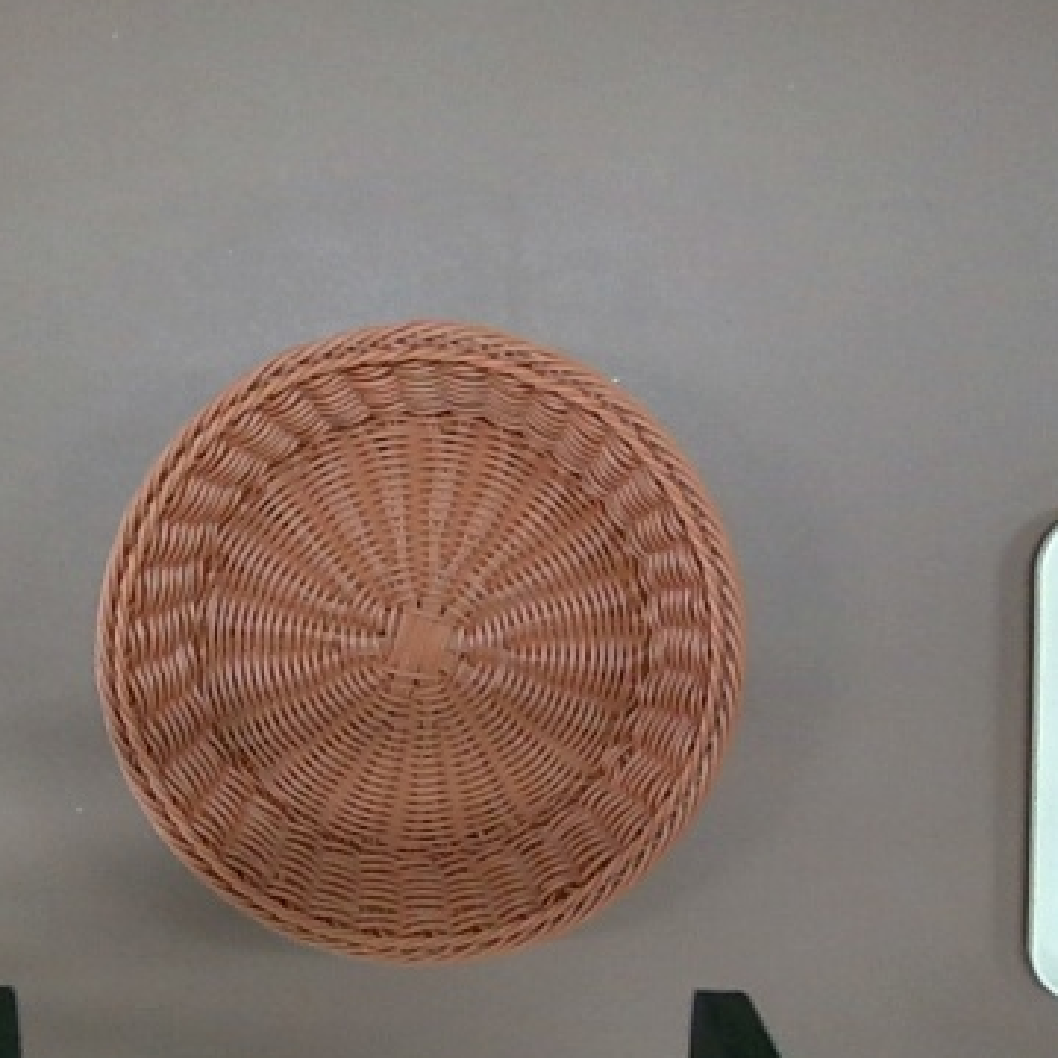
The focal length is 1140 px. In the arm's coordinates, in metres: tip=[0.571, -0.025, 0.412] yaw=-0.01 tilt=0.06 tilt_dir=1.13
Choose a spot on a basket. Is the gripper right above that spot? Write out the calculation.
Basket: pixel (418, 642)
Spot straight below the gripper: (399, 657)
Error right in the image ≈ 0.009 m
Error up in the image ≈ 0.008 m
Image right, in the arm's axes = (cos(yaw), sin(yaw)) = (cos(-0.01), sin(-0.01)) = (1.000, -0.010)
Image up, in the arm's axes = (-sin(yaw), cos(yaw)) = (0.010, 1.000)
Move = error right × image right + error up × image up = 0.009 × (1.000, -0.010) + 0.008 × (0.010, 1.000) = (0.009, 0.008) m
Target = tip + move = (0.571, -0.025) + (0.009, 0.008) = (0.580, -0.017) m
Length of the move = √(0.009² + 0.008²) = 0.012 m
Lined up (within 0.02 m)? 0.012 < 0.02, so yes
